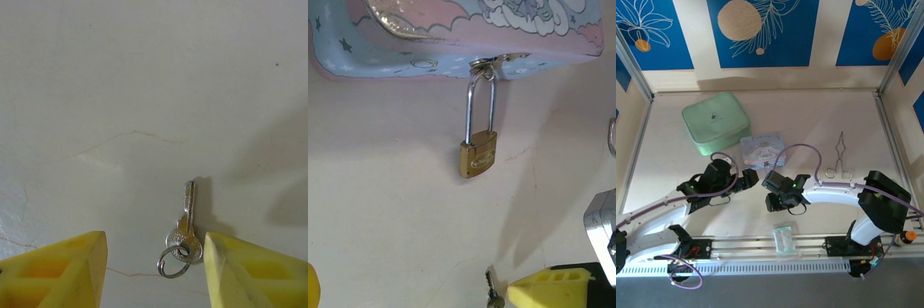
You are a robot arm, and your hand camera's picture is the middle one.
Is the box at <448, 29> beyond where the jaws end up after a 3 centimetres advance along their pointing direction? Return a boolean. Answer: True
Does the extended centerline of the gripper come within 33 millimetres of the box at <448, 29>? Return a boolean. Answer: False
